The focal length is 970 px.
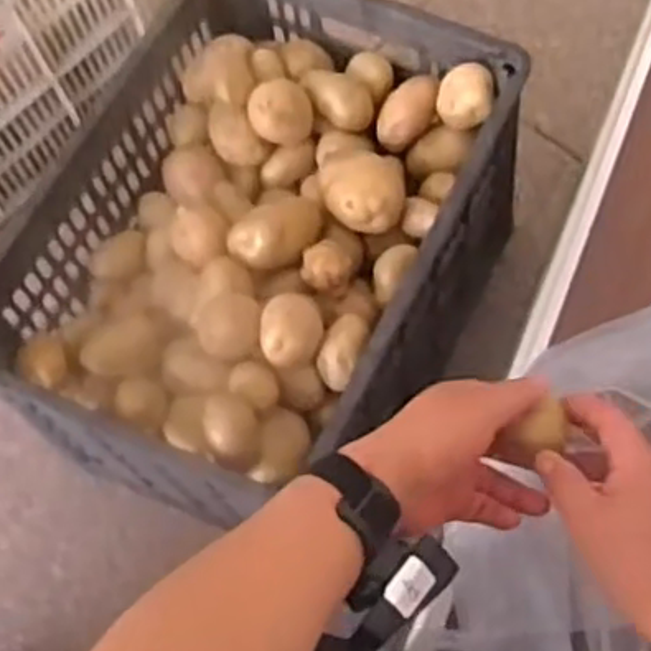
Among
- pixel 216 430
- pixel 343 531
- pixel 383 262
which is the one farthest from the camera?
pixel 383 262

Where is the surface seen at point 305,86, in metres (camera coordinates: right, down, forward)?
(-0.015, -0.222, 0.944)

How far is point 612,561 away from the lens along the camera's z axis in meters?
0.522

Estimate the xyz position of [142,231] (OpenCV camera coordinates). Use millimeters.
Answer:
(-174, -89, 993)

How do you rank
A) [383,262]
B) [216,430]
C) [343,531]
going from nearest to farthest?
[343,531] < [216,430] < [383,262]

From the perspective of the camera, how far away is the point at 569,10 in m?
1.287

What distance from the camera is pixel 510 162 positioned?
1038 millimetres

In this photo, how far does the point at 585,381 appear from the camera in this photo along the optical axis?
2.124 feet

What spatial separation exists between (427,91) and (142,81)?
0.877ft

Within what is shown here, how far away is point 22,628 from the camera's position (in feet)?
3.352

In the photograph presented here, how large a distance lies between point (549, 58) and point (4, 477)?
0.831 m

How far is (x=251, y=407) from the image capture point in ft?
2.624

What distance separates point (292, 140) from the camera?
958 millimetres

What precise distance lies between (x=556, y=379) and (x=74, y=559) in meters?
0.602

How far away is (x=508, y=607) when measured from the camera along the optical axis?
660 mm

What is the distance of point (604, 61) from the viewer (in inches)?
48.75

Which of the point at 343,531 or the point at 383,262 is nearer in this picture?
the point at 343,531

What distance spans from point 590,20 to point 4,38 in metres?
0.708

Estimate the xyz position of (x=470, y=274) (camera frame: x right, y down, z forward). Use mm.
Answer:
(160, -56, 1060)

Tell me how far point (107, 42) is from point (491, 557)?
0.830m

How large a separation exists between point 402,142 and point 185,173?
0.210 metres

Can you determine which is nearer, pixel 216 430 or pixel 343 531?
pixel 343 531
